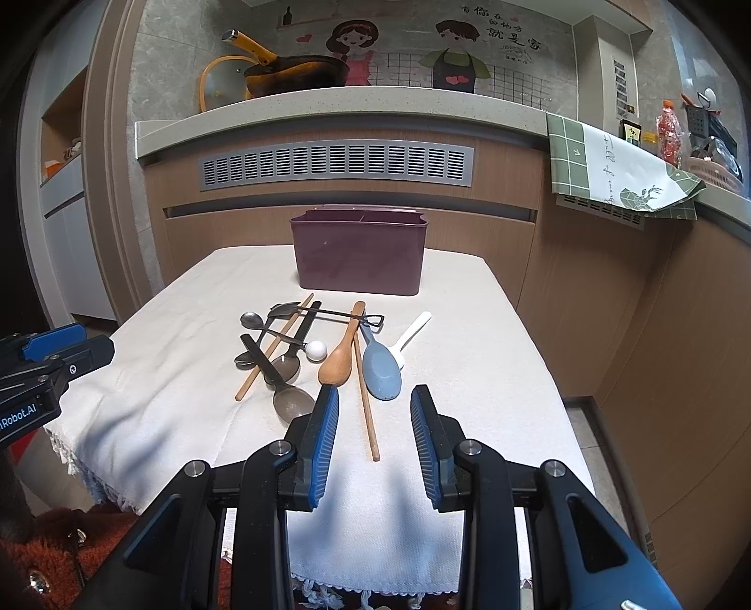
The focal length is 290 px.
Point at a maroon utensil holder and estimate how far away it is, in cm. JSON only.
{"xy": [348, 248], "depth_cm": 38.2}
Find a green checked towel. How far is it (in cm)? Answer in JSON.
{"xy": [595, 166], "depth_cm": 38.5}
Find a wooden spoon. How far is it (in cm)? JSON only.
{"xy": [334, 371], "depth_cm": 26.5}
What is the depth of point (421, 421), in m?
0.10
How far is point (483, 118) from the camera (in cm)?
40.3
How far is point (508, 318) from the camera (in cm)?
36.5
